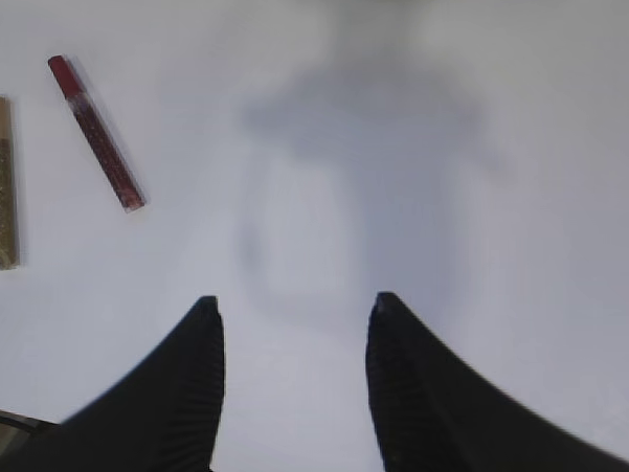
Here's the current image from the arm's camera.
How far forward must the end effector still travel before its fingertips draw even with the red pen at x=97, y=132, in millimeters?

273 mm ahead.

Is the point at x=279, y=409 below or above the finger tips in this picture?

In the picture, the point at x=279, y=409 is below the finger tips.

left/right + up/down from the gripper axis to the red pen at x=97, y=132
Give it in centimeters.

Go 13.9 cm to the left and 3.9 cm down.

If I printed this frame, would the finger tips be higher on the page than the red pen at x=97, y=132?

No.

